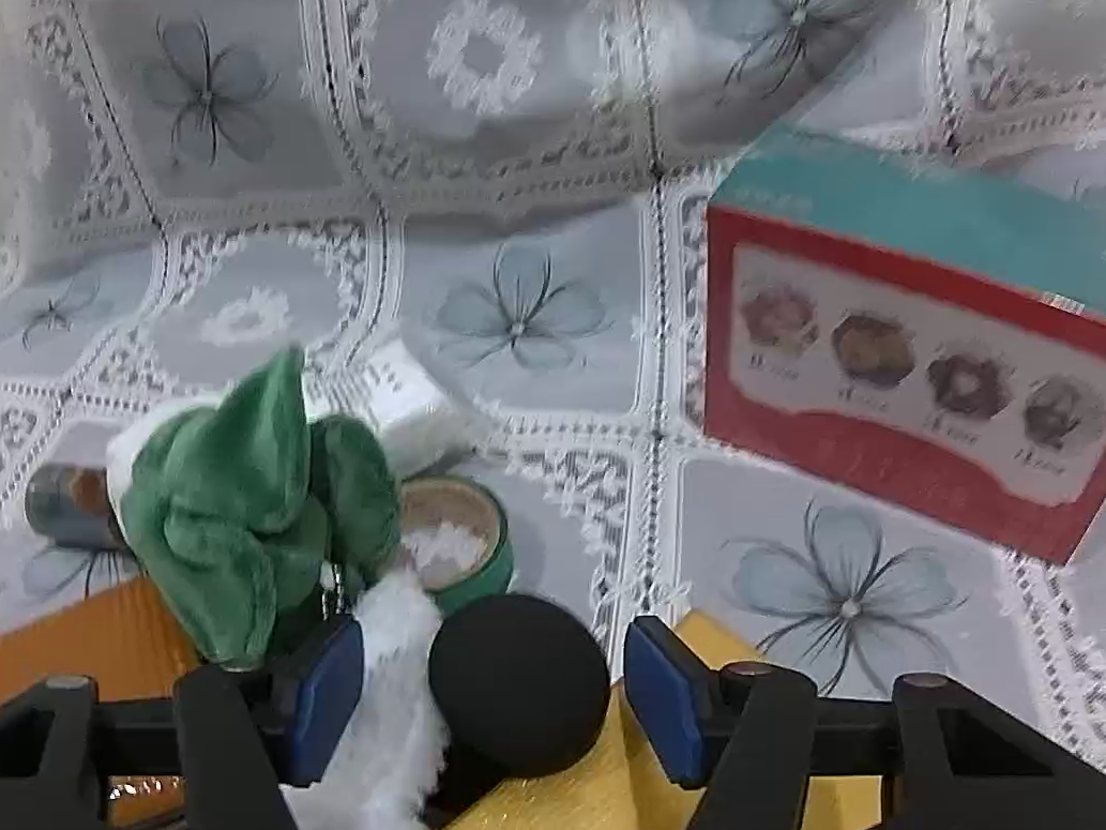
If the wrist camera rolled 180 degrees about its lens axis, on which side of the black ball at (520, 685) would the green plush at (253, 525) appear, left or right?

Right.

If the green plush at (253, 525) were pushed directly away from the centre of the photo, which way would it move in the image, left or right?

Left.

